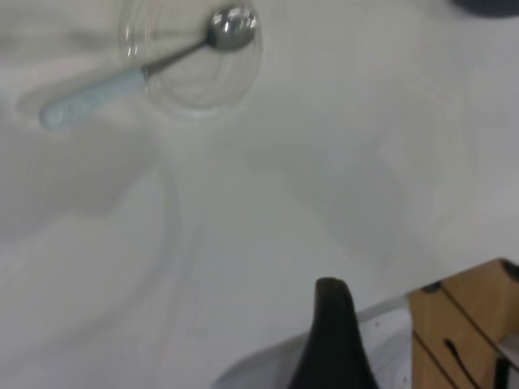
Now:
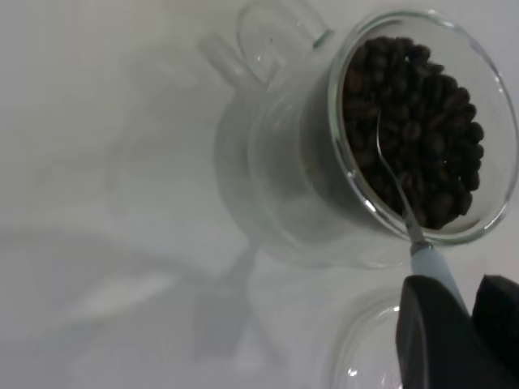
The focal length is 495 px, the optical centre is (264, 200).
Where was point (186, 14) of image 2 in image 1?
out of view
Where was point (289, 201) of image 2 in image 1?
out of view
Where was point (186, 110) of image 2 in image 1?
out of view
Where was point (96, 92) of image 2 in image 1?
out of view
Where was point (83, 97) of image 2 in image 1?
out of view
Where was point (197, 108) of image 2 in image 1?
out of view
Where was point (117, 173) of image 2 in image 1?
out of view
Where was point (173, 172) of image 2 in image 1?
out of view
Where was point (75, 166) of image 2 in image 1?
out of view
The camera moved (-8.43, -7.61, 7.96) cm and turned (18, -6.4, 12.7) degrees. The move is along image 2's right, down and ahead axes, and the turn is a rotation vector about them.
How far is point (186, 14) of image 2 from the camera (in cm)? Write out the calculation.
In image 1: out of view, so can't triangulate
Depth ≈ 24.1 cm
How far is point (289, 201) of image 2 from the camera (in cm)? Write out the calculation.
In image 1: out of view, so can't triangulate
Depth ≈ 24.4 cm
